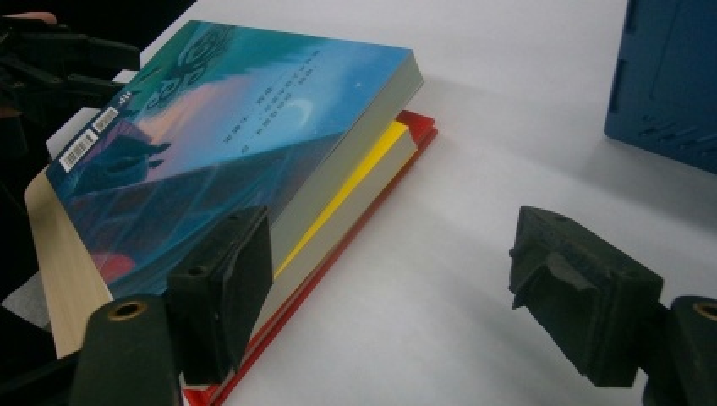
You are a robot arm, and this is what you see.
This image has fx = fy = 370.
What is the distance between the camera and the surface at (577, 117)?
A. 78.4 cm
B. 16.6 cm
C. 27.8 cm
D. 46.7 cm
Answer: B
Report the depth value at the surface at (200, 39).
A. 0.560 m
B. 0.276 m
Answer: B
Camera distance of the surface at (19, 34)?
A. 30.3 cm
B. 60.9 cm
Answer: A
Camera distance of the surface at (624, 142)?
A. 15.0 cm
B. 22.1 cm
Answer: A
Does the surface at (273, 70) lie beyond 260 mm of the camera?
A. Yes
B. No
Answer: B
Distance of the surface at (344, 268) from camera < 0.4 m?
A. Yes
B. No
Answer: A
